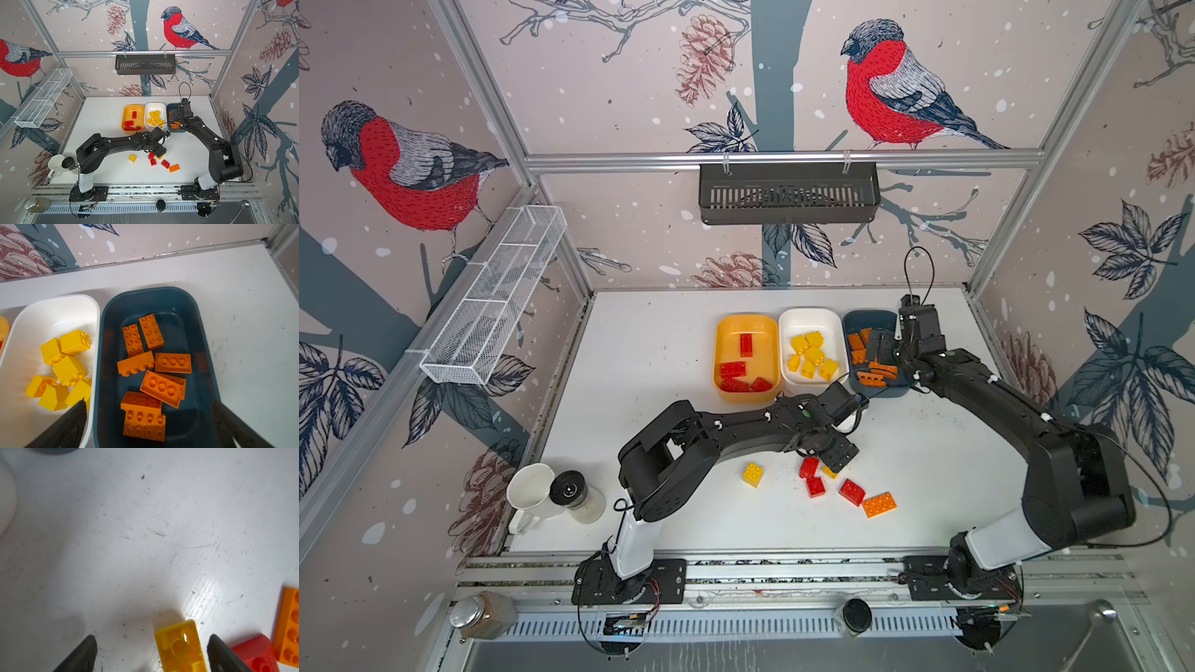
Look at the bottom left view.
what correction lines the end effector up with the yellow brick at [183, 657]? horizontal and vertical
A: left by 2.5 centimetres; up by 2.2 centimetres
B: right by 2.5 centimetres; up by 2.2 centimetres
C: right by 2.5 centimetres; down by 2.2 centimetres
D: left by 2.5 centimetres; down by 2.2 centimetres
C
